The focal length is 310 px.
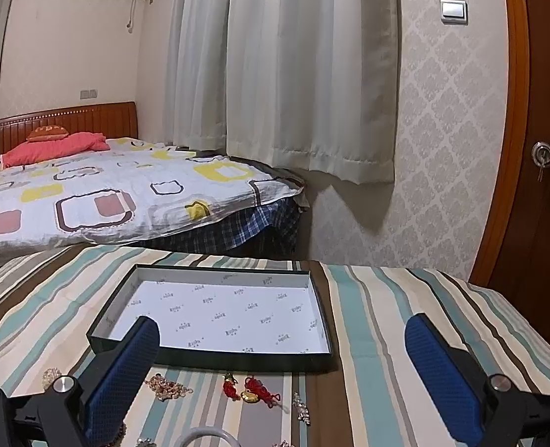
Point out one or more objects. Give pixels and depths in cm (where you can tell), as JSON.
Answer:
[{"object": "shallow dark box", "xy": [209, 359], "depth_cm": 34.3}, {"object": "red charm", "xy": [251, 389], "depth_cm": 32.0}, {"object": "gold chain", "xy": [168, 386]}, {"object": "round table", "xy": [413, 302], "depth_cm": 50.8}]

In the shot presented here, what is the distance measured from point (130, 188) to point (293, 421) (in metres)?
0.932

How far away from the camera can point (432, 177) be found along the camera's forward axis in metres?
0.842

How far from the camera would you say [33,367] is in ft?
0.929

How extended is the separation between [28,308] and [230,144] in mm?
1175

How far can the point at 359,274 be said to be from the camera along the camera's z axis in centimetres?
64.4

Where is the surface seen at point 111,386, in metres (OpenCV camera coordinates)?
(-0.048, 0.047, 0.070)

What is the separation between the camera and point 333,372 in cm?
35.4

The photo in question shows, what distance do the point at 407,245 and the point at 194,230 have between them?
70.9cm

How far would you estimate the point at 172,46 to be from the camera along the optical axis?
1620 millimetres

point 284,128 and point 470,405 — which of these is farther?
point 284,128

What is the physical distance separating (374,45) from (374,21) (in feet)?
0.279

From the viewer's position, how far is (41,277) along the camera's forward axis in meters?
0.498

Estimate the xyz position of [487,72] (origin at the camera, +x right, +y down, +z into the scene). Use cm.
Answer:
(60.1, -43.9, 62.7)

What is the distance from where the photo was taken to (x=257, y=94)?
1.174m

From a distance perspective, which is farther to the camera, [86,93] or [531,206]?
[86,93]

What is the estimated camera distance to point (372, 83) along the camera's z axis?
2.724 ft
